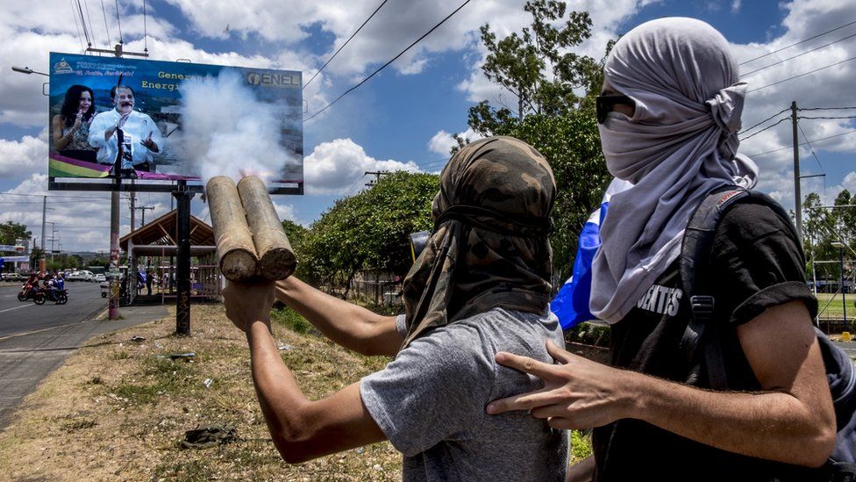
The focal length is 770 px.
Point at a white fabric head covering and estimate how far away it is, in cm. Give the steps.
Position in the image: (664, 152)
Opposite edges: (617, 320), (698, 20)
Span in the image = √((698 - 617)² + (320 - 20)²) = 311 px
Physical span ≈ 60.8 cm
Distance from the camera = focal length · physical span / span in the image = 770 · 60.8 / 311 = 150.5 cm
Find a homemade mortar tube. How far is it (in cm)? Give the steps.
Position in the image: (231, 230)
Opposite edges: (218, 176), (243, 280)
Span in the image = √((243 - 218)² + (280 - 176)²) = 107 px
Physical span ≈ 26.1 cm
Distance from the camera = focal length · physical span / span in the image = 770 · 26.1 / 107 = 187.8 cm
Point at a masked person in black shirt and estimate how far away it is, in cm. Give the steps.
Position in the image: (649, 299)
Opposite edges: (666, 18), (702, 478)
Span in the image = √((702 - 666)² + (478 - 18)²) = 461 px
Physical span ≈ 82.8 cm
Distance from the camera = focal length · physical span / span in the image = 770 · 82.8 / 461 = 138.3 cm
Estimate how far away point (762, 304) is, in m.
1.26
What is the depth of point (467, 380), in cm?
137.9
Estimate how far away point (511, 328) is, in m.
1.45
